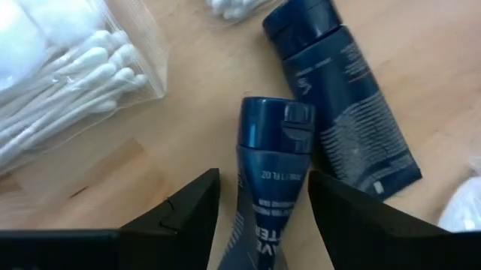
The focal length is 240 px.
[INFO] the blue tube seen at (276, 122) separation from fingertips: 4 cm
